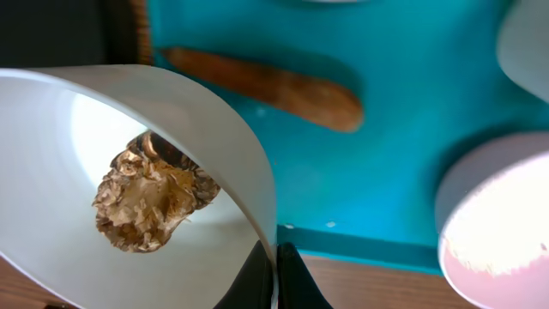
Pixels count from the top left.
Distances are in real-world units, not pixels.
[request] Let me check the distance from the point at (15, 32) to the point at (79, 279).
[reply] 17.4 cm.
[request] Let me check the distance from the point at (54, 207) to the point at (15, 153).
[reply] 2.7 cm.
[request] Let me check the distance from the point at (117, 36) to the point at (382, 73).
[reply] 16.7 cm.
